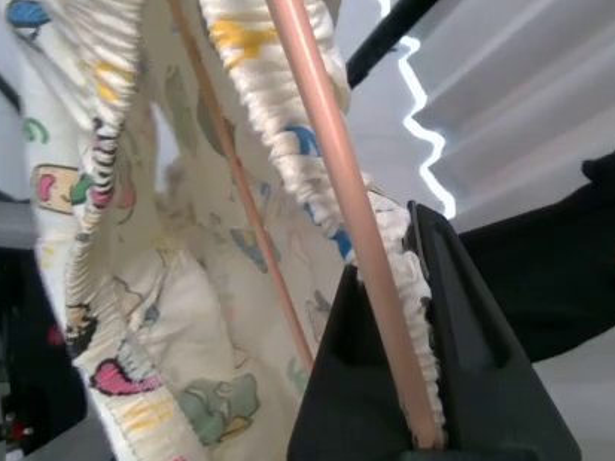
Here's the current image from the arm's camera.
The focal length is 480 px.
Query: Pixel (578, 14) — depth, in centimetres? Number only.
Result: 94.7
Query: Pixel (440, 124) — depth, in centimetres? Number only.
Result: 134.7
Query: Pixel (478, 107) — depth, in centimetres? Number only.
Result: 121.3
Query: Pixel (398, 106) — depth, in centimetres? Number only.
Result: 149.3
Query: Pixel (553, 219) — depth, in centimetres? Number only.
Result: 54.0
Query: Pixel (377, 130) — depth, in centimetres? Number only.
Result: 144.9
